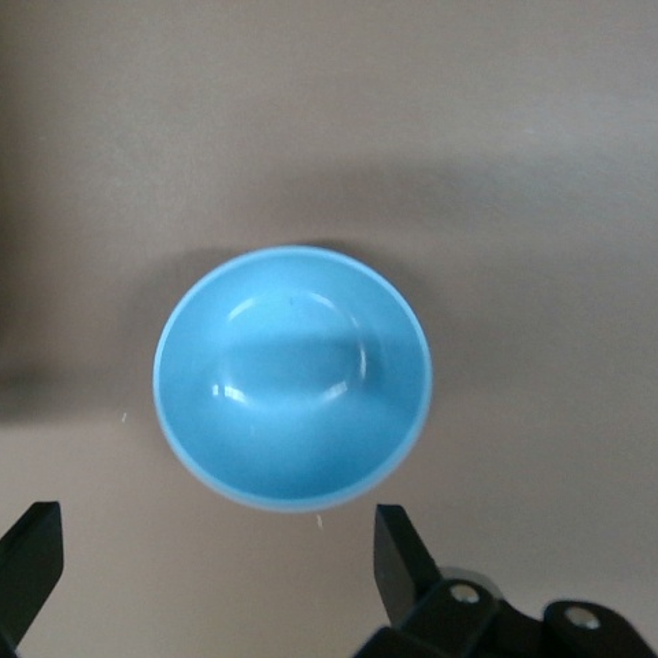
For this image, determine the depth of the blue bowl. (in inches) A rough figure will do. Digits only. 12
Does the blue bowl measure less than 10 in from side to side? yes
